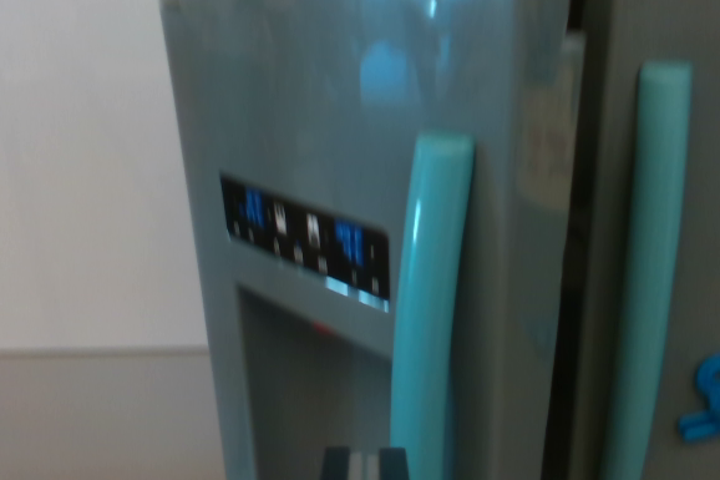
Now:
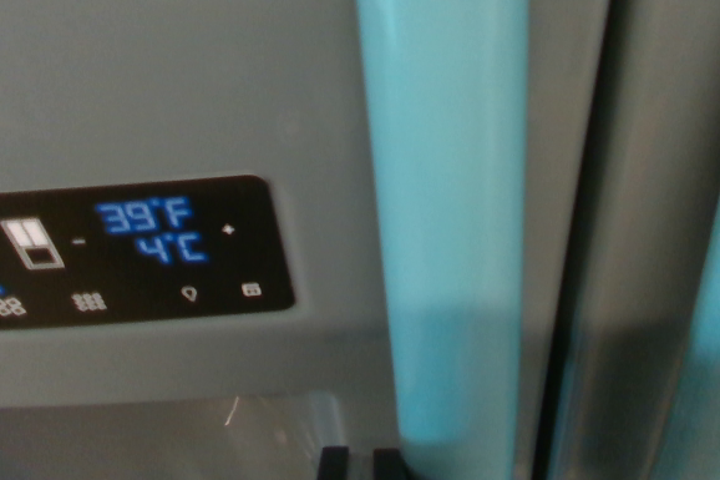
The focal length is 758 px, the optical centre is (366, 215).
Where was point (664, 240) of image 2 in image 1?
[611, 221]
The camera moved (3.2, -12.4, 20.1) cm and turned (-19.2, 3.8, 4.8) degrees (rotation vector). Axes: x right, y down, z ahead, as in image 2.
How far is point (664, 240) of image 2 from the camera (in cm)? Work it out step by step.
Same point in image 1: (611, 221)
Lens distortion: small
Corrected for the turn = (611, 221) rotated by (19.2, -3.8, -4.8) degrees = (558, -59)
Parallax in y = -59 - 240 = -299 px
Pixels from centre = -59 - 215 = -274 px
Depth = (focal length × move down - pixels from centre × move ahead) / parallax = (758 × (-12.4) - (-274) × 20.1) / (-299) = (-9399.2 - (-5507.4)) / (-299) = -3891.8 / (-299) = 13.0 cm
